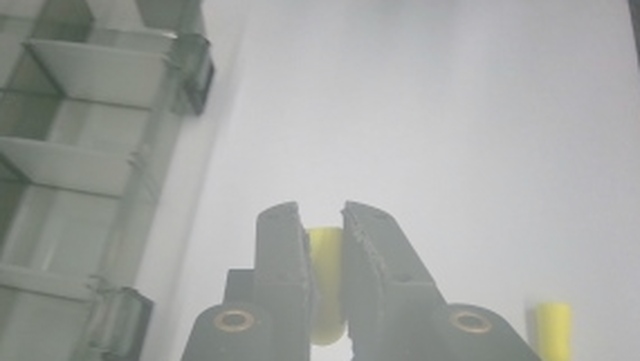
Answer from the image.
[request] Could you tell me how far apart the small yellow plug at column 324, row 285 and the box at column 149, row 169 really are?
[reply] approximately 0.130 meters
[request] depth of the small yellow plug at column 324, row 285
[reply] approximately 0.093 meters
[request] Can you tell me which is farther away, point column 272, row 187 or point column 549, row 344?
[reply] point column 272, row 187
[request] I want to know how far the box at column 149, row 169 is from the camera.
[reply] approximately 0.198 meters
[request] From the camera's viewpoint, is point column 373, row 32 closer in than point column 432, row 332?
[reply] no
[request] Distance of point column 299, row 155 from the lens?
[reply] approximately 0.233 meters
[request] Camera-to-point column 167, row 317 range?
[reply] approximately 0.197 meters
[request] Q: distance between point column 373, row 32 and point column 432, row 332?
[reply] approximately 0.223 meters
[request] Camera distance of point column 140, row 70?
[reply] approximately 0.210 meters
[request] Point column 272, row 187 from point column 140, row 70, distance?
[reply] approximately 0.078 meters
